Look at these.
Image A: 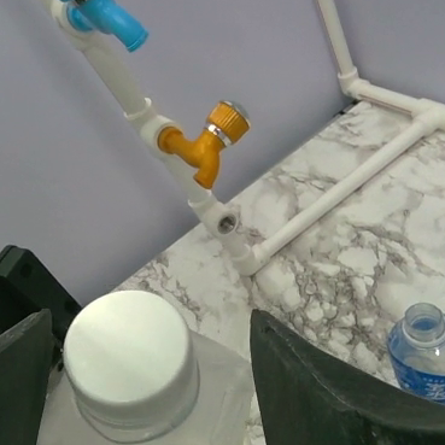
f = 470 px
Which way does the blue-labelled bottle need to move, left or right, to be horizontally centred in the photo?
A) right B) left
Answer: B
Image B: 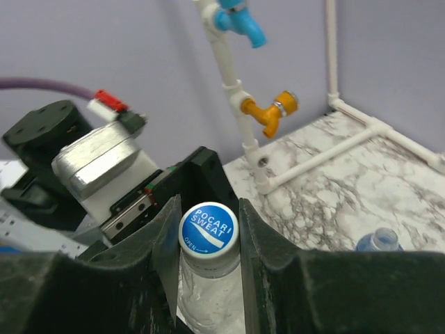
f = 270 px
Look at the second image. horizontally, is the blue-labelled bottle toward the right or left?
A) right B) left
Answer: A
